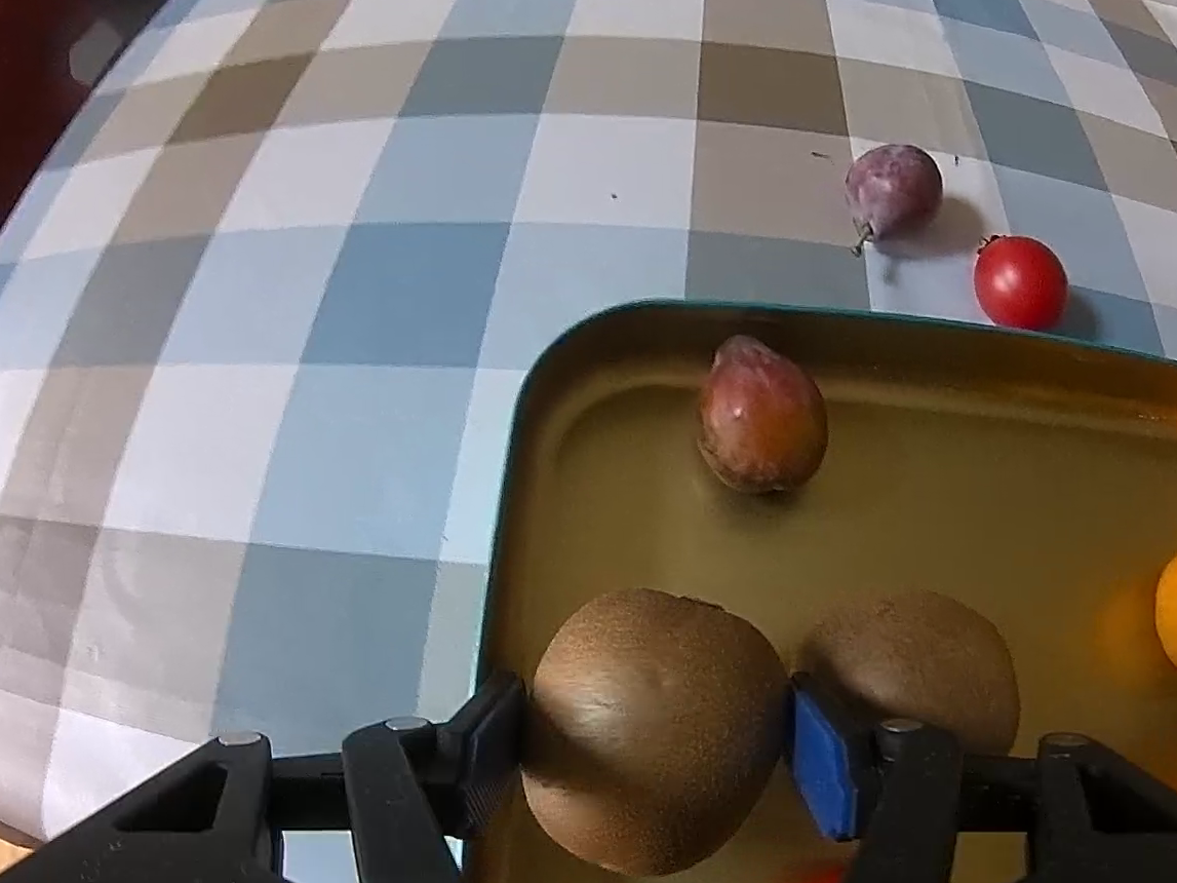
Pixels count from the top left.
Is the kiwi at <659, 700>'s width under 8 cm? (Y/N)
Y
